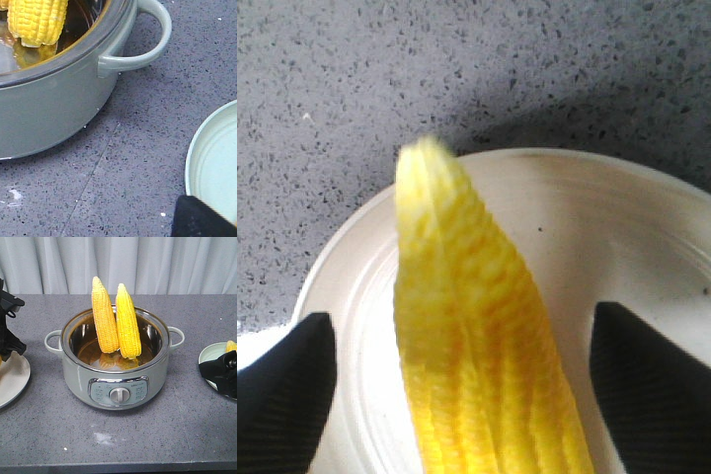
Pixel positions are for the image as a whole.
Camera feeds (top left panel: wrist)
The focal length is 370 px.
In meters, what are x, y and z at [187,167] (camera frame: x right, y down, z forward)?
(0.061, 0.043, 0.340)

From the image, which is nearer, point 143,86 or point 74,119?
point 74,119

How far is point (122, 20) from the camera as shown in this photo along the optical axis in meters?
0.272

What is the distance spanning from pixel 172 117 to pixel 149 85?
4.4 centimetres

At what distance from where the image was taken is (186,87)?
1.375ft

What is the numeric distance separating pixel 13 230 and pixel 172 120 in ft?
0.633

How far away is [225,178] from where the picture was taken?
1.189ft

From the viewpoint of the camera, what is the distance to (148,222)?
0.339 m

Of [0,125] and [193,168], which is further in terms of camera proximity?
[193,168]

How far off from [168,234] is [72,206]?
3.45 inches

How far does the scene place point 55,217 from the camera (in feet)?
1.074

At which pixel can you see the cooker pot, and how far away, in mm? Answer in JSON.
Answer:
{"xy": [40, 110], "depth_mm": 266}

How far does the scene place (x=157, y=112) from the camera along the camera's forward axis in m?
0.398

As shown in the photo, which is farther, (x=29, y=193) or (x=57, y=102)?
(x=29, y=193)

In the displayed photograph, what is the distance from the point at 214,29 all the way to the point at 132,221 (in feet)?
0.845

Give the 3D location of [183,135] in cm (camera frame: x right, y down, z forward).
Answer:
(6.5, 1.8, 38.8)

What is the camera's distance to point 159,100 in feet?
1.329

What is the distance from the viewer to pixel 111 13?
0.275m
